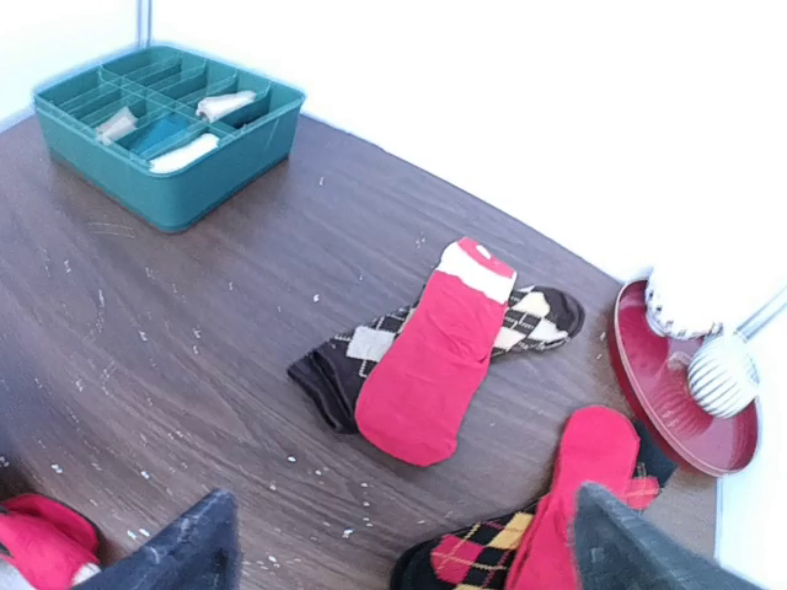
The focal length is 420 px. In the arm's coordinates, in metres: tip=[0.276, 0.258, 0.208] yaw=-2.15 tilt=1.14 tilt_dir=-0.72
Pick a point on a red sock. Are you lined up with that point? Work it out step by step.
Red sock: at (416, 393)
Where the gripper would land if lowered vertically: (322, 562)
Gap right in the picture ≈ 0.064 m
Gap up in the picture ≈ 0.134 m
Picture right, in the arm's axes = (cos(yaw), sin(yaw)) = (cos(-2.15), sin(-2.15)) = (-0.547, -0.837)
Picture up, in the arm's axes = (-sin(yaw), cos(yaw)) = (0.837, -0.547)
Move = gap right × picture right + gap up × picture up = 0.064 × (-0.547, -0.837) + 0.134 × (0.837, -0.547) = (0.077, -0.127) m
Target = tip + move = (0.276, 0.258) + (0.077, -0.127) = (0.353, 0.131) m
Distance to move = √(0.077² + (-0.127)²) = 0.149 m
Lined up (within 0.02 m)? 0.149 ≥ 0.02, so no
